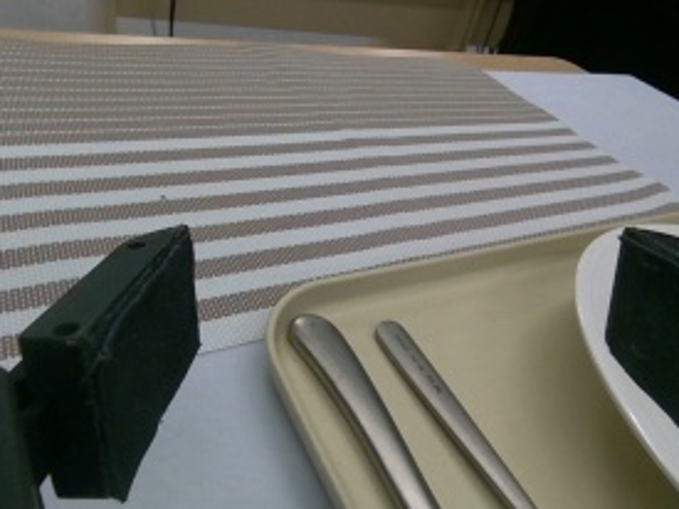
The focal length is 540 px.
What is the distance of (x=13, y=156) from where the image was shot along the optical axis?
25.6 centimetres

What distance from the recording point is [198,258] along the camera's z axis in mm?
230

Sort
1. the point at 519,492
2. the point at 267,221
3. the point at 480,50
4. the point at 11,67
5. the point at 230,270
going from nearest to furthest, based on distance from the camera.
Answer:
1. the point at 519,492
2. the point at 230,270
3. the point at 267,221
4. the point at 11,67
5. the point at 480,50

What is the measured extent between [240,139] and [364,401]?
19.5 centimetres

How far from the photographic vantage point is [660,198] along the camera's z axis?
381mm

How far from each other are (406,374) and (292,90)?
0.861 ft

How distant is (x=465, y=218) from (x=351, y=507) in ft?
0.628

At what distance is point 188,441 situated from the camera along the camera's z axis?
0.165 meters

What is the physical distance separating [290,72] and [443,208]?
191 mm

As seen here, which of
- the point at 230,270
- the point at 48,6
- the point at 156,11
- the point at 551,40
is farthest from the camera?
the point at 48,6

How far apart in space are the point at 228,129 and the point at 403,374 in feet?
0.644

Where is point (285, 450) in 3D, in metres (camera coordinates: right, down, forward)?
(-0.017, 0.062, 0.169)

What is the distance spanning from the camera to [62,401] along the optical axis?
0.223ft

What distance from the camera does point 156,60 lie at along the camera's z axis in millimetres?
385

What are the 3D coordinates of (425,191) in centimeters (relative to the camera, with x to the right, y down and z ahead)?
(5.1, -3.7, 31.6)

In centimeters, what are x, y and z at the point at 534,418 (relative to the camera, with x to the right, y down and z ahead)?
(7.2, 6.1, 19.8)

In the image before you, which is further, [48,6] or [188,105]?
[48,6]

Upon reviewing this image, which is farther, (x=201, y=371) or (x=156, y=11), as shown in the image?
(x=156, y=11)

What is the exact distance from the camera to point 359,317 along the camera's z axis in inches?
8.63

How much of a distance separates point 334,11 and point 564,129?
132.1 cm

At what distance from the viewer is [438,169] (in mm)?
342

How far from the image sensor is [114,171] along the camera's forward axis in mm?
265

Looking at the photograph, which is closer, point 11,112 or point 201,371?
point 201,371
